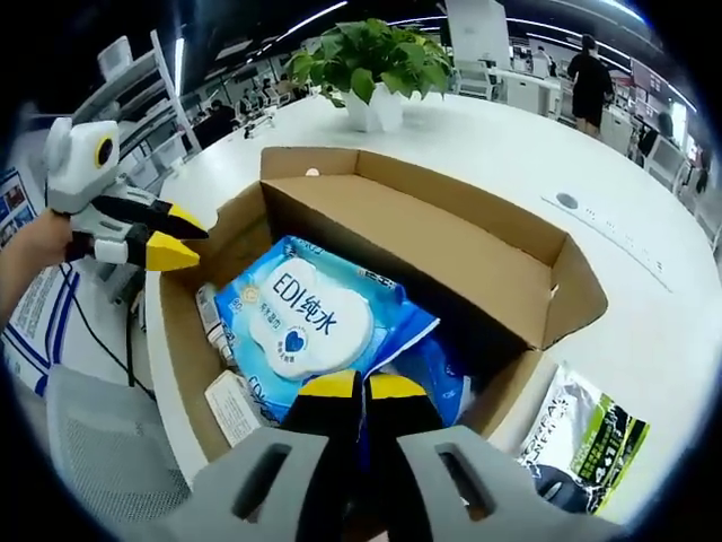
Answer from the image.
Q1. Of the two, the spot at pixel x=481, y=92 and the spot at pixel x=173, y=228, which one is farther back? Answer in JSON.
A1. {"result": "spot at pixel x=481, y=92"}

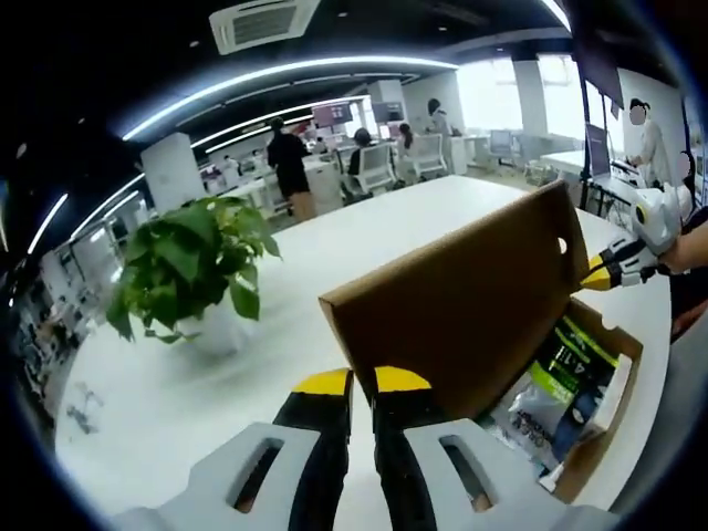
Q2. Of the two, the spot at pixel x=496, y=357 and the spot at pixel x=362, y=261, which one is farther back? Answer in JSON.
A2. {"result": "spot at pixel x=362, y=261"}

